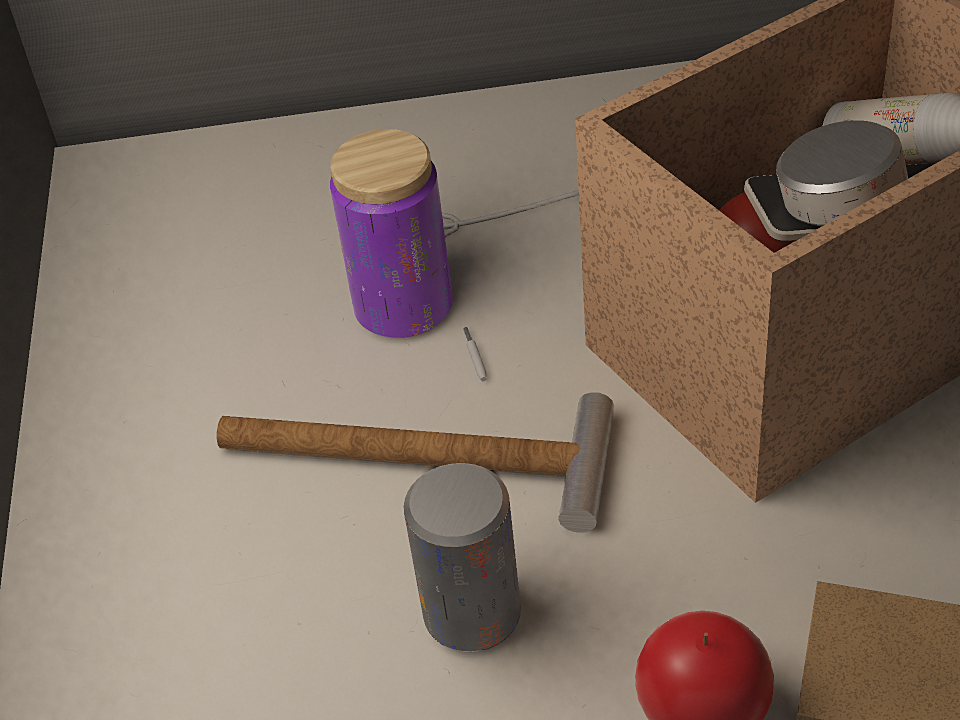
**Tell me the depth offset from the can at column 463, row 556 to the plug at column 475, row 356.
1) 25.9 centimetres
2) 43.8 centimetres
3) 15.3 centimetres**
1) 25.9 centimetres

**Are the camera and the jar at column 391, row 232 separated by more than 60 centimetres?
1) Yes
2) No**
1) Yes

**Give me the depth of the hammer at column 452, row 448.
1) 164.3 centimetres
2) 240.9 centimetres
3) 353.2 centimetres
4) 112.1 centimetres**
4) 112.1 centimetres

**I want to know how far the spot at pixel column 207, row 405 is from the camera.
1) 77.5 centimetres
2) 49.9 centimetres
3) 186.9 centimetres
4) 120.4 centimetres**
4) 120.4 centimetres

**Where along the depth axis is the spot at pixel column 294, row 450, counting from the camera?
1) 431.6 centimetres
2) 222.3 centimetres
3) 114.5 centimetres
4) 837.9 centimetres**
3) 114.5 centimetres

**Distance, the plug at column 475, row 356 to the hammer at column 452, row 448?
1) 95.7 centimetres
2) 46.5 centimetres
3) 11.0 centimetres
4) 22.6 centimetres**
3) 11.0 centimetres

